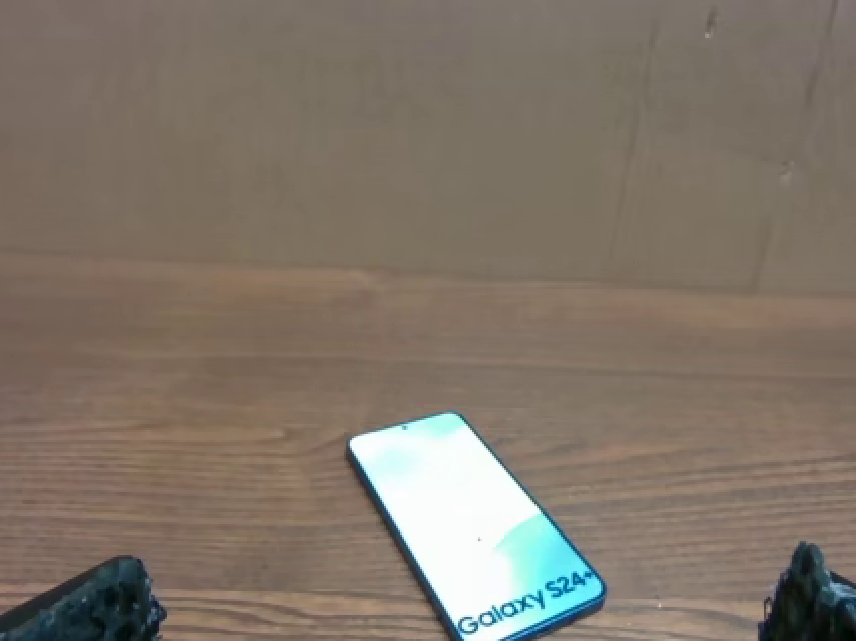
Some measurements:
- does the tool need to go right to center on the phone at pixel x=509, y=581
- Yes.
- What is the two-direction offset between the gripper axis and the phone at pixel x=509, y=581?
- Right by 1.6 centimetres, down by 14.6 centimetres.
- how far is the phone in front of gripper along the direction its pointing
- 15.0 centimetres.
